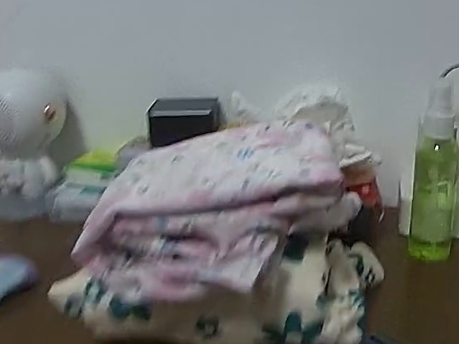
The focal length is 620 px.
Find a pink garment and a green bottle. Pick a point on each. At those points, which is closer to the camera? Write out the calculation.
Pink garment: at (200, 215), depth ≈ 29.2 cm
Green bottle: at (438, 148), depth ≈ 40.1 cm
Compare the depths: 29.2 < 40.1
Closer to the camera: pink garment
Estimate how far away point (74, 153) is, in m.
0.59
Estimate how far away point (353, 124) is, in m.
0.49
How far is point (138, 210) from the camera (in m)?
0.30
